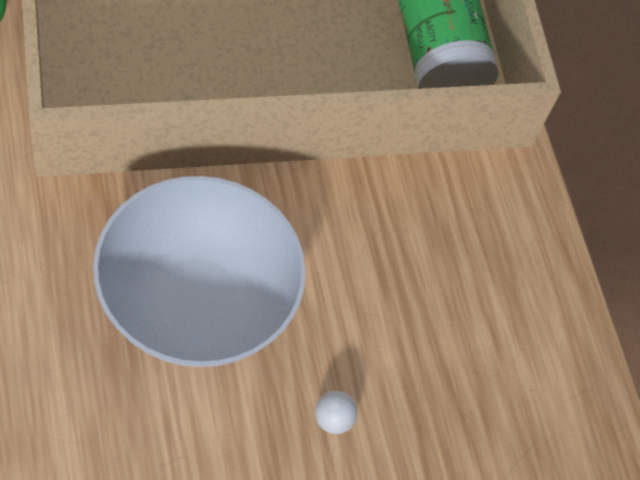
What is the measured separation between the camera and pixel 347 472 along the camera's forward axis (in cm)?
83.4

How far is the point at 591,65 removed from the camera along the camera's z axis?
1.932 metres

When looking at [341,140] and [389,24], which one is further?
[389,24]

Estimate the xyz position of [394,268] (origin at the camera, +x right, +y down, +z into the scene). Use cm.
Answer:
(5.4, 2.1, 91.1)

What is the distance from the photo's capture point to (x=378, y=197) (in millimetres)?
937

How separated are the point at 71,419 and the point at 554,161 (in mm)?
419

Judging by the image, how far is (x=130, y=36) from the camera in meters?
0.971

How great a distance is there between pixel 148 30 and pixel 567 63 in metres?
1.088

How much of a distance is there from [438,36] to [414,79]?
58mm

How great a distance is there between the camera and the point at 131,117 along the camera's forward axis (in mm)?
856

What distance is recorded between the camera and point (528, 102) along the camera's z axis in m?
0.919

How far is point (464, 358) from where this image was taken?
0.885 metres

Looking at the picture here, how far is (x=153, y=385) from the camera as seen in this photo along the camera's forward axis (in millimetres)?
844

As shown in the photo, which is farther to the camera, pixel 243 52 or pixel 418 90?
pixel 243 52

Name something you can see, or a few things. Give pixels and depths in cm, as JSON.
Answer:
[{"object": "ball", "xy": [336, 412], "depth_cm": 82.3}]

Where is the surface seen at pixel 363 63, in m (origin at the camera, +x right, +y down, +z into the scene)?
(0.034, -0.140, 0.990)

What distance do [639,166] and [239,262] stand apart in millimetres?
1110

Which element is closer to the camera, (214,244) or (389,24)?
(214,244)
